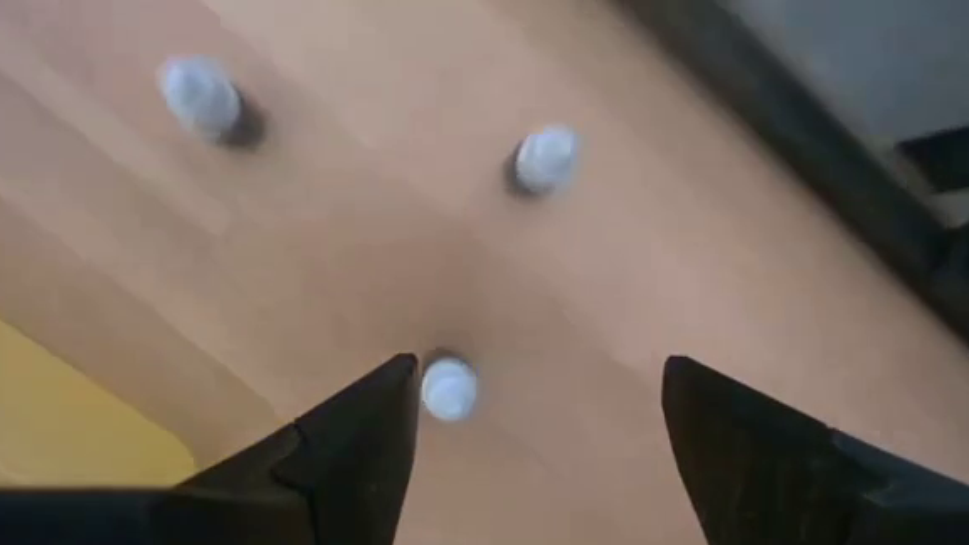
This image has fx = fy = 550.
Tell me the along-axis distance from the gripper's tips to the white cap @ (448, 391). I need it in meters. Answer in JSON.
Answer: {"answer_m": 0.054}
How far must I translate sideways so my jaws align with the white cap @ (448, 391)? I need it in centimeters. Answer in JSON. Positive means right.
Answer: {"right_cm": -2.3}
